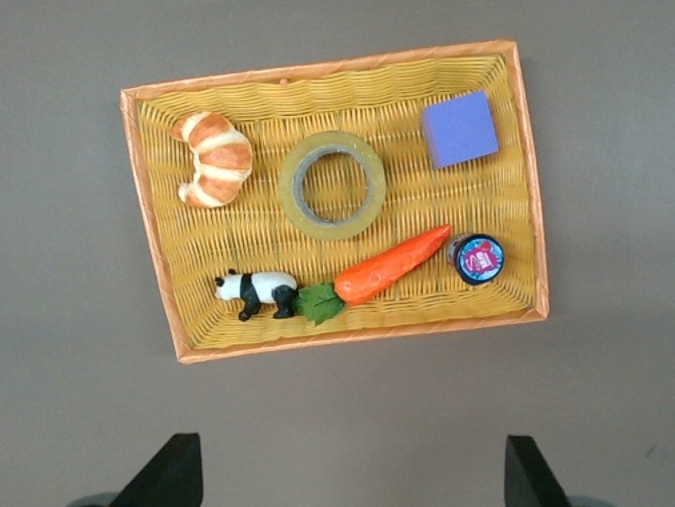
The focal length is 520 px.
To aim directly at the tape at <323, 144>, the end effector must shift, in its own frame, up.
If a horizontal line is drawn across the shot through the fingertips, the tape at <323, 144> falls above it.
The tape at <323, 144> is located 40.7 centimeters from the end effector's fingertips.
